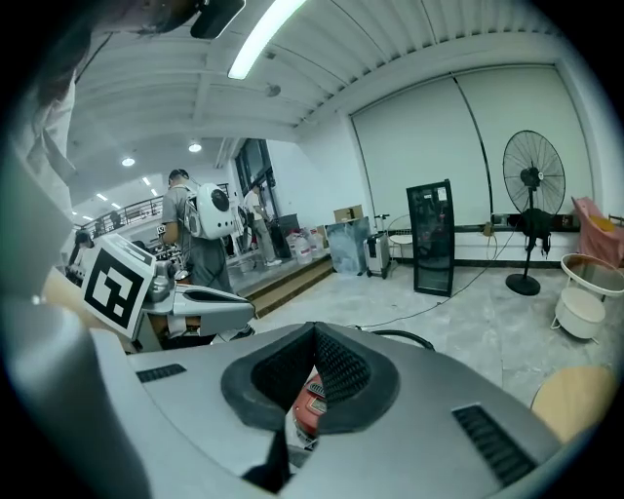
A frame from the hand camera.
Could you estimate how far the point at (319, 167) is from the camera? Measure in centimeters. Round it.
265 centimeters
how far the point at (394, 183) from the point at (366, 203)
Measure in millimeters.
550 millimeters
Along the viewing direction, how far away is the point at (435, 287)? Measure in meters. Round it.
1.21 meters
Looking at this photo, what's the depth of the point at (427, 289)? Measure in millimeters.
1268 millimeters
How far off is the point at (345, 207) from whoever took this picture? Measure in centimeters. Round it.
257 centimeters
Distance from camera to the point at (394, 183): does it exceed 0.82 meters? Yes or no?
Yes
